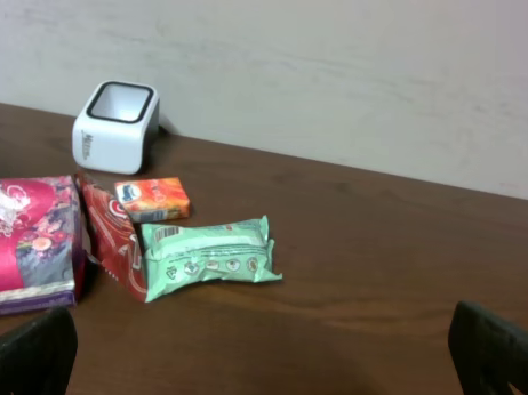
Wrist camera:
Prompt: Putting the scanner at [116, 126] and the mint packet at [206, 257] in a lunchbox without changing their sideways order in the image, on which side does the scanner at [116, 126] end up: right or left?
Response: left

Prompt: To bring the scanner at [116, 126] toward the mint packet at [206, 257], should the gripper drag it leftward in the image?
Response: no

